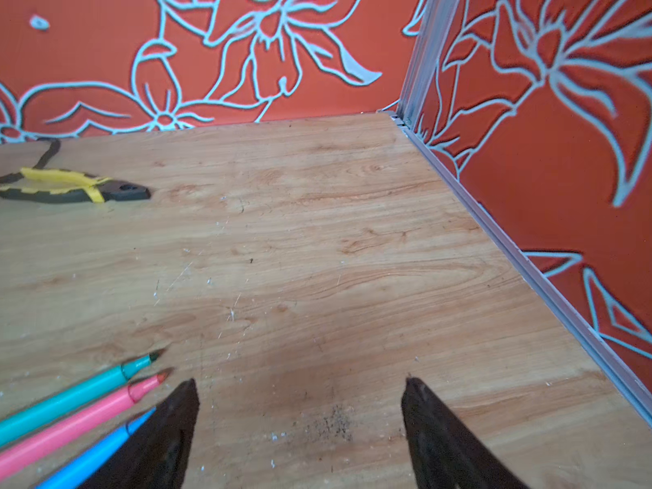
Query: Would moving the gripper left in the camera's view bring it closer to the green pen at <18, 425>?
Result: yes
Query: Would the left arm have the shorter reach to the green pen at <18, 425>, if arms stood at the photo's left and right edges?
Result: yes
Query: If a tag for the gripper must sit beside it facing the blue pen at <78, 472>, should it go on the gripper's right or left side?
Result: left
